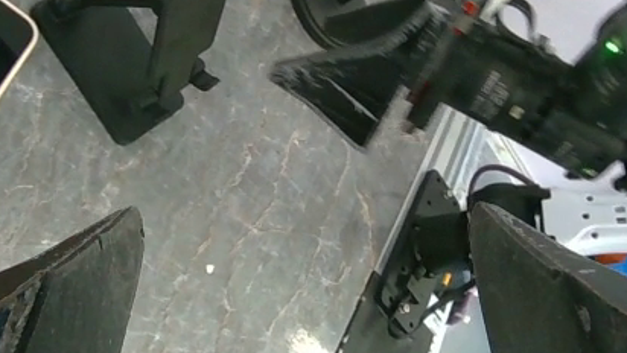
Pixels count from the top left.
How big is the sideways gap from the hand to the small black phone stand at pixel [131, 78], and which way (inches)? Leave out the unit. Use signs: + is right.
-5.2
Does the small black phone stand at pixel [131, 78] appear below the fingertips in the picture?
no
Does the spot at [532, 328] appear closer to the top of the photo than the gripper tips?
no
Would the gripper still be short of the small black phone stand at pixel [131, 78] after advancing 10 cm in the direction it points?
yes
